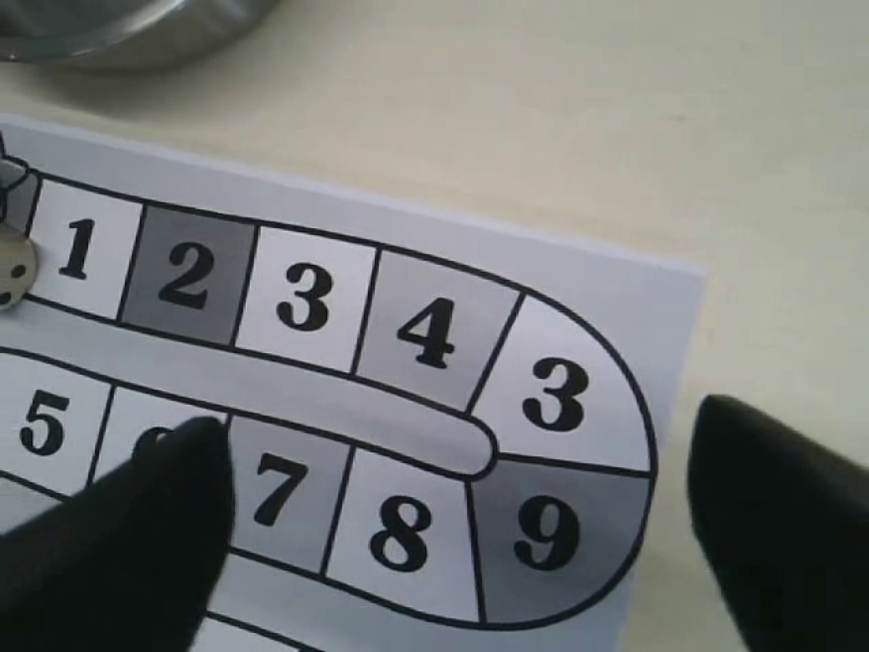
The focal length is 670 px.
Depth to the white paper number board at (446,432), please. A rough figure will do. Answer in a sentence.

The camera depth at the white paper number board at (446,432) is 215 mm.

